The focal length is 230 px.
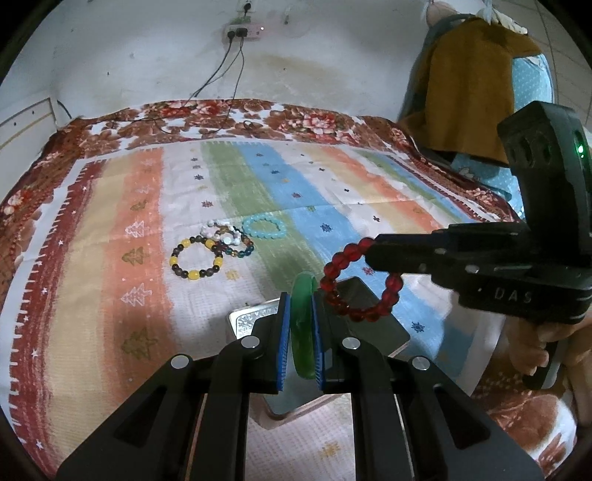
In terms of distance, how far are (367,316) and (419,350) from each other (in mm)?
159

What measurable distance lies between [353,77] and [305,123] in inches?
20.45

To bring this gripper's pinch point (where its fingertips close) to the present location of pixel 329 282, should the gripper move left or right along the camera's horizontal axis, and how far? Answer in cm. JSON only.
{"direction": "right", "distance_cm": 2.2}

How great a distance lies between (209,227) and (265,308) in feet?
0.712

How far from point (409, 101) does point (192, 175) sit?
1556mm

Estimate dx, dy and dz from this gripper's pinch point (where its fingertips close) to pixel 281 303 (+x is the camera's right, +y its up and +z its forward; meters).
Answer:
(-0.009, 0.006, -0.022)

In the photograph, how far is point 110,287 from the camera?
21.2 centimetres

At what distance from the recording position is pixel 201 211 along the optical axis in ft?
1.224

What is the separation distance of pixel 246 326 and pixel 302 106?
1.165 meters

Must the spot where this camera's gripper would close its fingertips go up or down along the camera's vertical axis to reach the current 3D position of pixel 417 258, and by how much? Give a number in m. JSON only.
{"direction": "up", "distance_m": 0.027}

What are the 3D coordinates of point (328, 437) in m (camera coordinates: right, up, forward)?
(0.027, -0.181, 0.155)

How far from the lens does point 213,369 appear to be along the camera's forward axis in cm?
6.3

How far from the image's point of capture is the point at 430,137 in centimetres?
108.9

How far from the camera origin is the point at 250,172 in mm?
529

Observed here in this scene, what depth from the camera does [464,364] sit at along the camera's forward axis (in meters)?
0.225

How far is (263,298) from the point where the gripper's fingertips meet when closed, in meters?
0.151

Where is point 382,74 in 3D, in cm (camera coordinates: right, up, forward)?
(53.4, 109.4, 108.7)

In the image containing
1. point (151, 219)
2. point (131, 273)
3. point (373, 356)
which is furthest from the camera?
point (151, 219)

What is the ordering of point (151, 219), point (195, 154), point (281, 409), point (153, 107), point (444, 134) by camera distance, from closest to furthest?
point (281, 409)
point (151, 219)
point (195, 154)
point (153, 107)
point (444, 134)

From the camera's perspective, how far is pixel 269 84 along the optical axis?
933mm

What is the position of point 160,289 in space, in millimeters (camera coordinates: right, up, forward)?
(-170, -54, 236)

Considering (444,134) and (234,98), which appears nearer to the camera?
(234,98)

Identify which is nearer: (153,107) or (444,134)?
(153,107)

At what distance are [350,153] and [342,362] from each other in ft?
2.940

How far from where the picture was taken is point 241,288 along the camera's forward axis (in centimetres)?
27.4

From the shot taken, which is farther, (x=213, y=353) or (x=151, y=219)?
(x=151, y=219)

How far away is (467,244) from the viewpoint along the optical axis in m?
0.131
